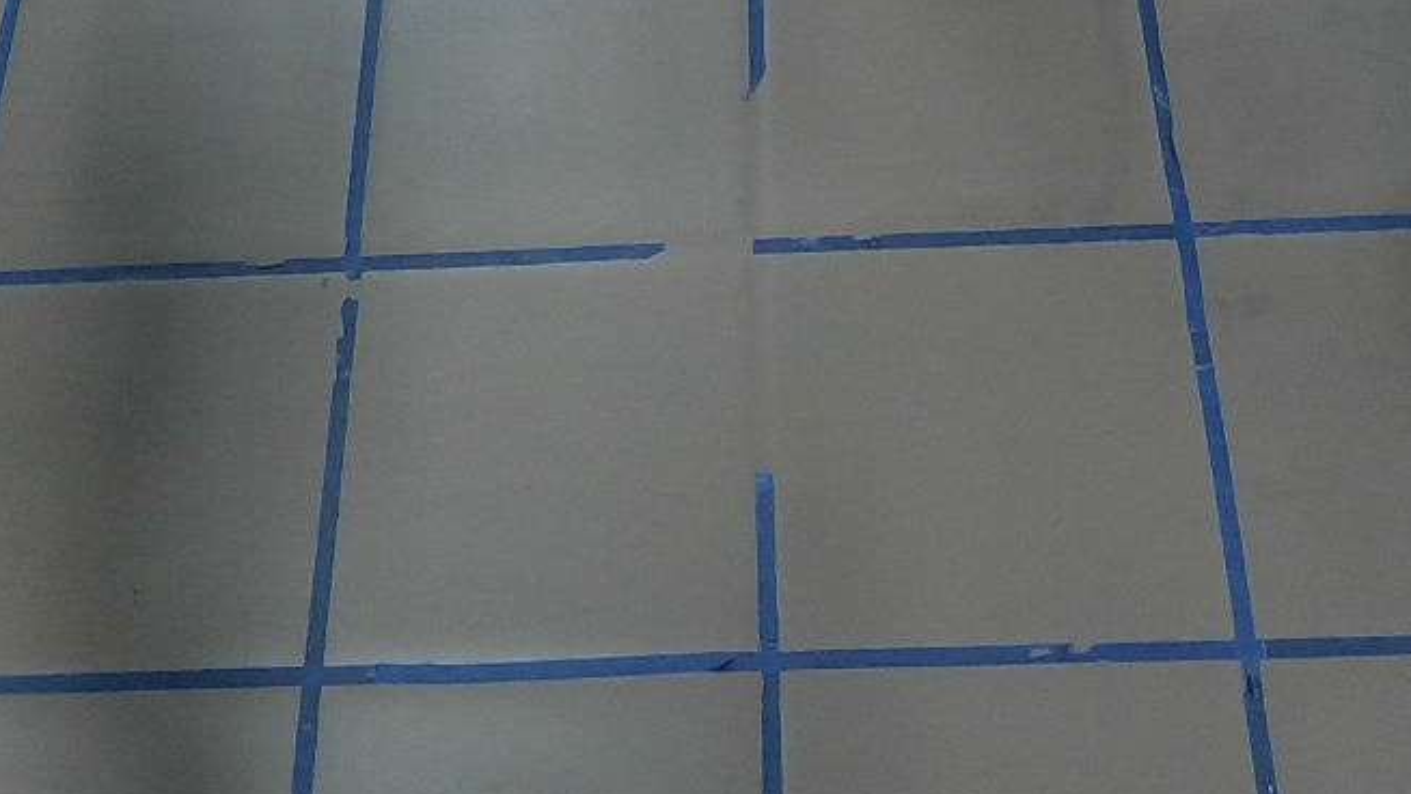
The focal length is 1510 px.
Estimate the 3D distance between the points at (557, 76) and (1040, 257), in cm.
31.6
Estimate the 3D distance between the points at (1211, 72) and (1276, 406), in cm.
21.3
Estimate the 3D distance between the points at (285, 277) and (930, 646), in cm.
42.9
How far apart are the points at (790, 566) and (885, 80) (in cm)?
30.6
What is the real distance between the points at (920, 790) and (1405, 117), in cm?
48.8
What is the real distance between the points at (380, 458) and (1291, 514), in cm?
49.5
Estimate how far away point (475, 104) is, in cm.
93.5
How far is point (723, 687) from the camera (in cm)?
77.7
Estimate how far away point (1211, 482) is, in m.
0.810
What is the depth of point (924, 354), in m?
0.852
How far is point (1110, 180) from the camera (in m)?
0.890
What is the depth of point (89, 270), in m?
0.901
